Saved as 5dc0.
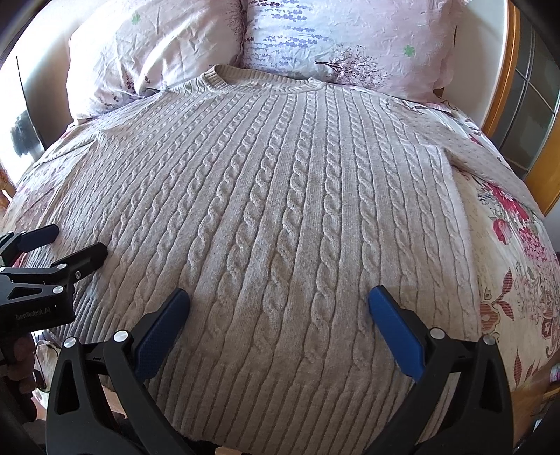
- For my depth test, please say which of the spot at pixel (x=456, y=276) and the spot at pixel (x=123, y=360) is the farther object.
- The spot at pixel (x=456, y=276) is the farther one.
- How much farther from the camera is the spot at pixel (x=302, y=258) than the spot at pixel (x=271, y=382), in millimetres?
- 37 mm, approximately.
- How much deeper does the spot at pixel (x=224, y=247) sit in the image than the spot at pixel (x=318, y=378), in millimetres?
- 42 mm.
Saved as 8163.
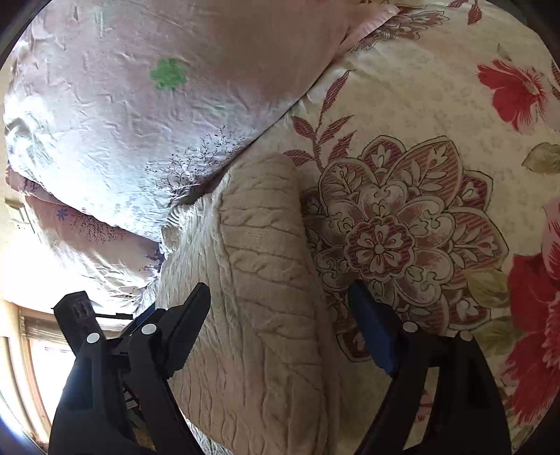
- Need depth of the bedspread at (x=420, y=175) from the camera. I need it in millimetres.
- Approximately 94 mm.
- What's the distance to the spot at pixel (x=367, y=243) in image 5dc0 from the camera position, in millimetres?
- It's about 122 mm away.
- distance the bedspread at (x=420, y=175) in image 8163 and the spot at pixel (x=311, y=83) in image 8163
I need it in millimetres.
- They're about 121 mm apart.
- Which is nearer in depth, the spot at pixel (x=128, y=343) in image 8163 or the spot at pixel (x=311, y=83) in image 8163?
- The spot at pixel (x=128, y=343) in image 8163 is nearer.
